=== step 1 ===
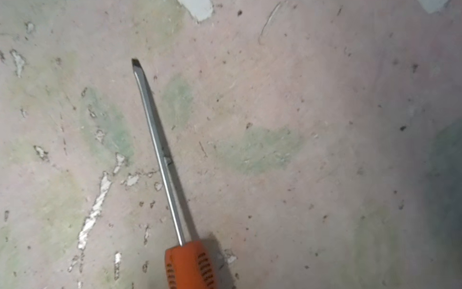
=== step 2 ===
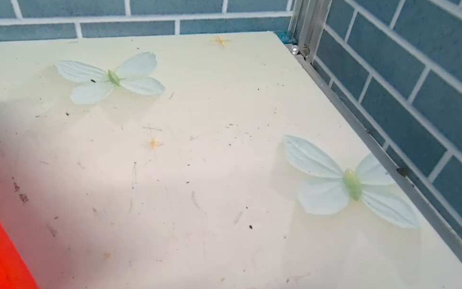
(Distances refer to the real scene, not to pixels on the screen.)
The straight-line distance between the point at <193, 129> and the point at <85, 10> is 223 millimetres.
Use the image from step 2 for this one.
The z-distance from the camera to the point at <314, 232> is 224 millimetres.
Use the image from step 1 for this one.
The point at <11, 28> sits 137 millimetres from the camera.
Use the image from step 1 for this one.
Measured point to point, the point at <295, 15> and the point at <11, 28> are 121 millimetres apart.
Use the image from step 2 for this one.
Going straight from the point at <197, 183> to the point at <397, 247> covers 144 millimetres.
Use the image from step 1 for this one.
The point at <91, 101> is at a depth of 135 millimetres.
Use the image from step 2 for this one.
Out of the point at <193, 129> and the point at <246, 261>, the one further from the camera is the point at <193, 129>.
